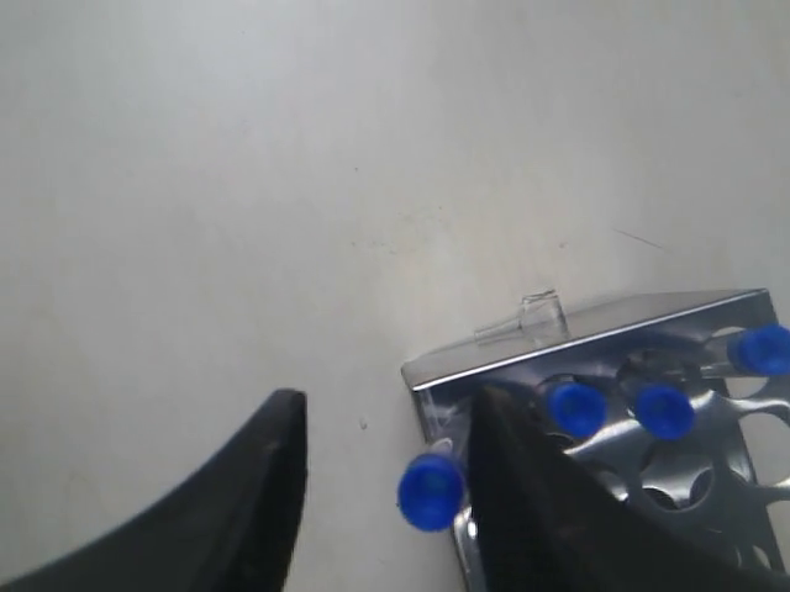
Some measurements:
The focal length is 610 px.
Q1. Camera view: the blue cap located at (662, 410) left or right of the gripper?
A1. Right

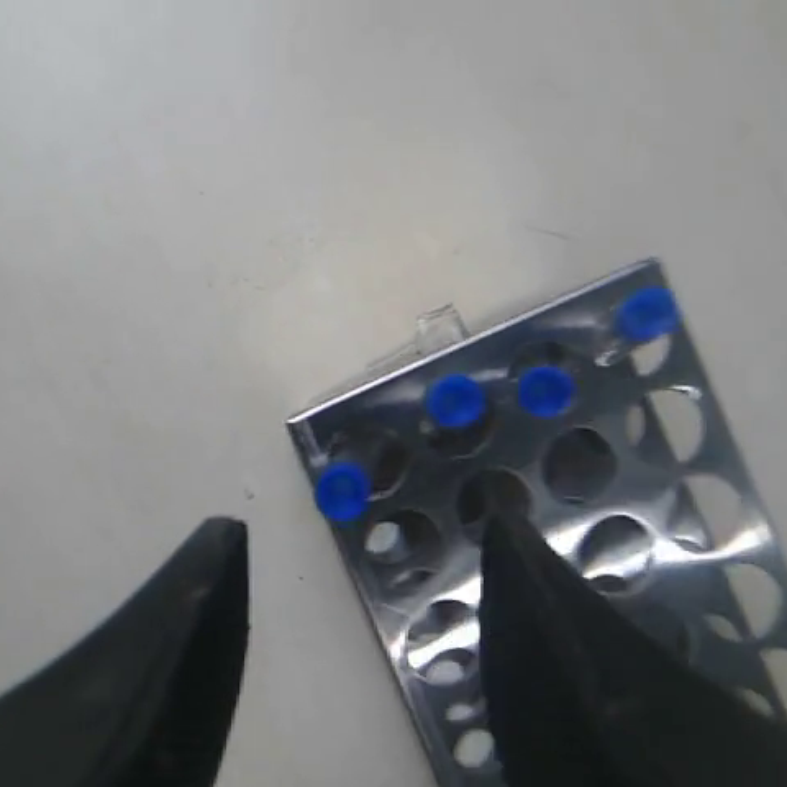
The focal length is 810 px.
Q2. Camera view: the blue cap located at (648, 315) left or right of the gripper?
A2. Right

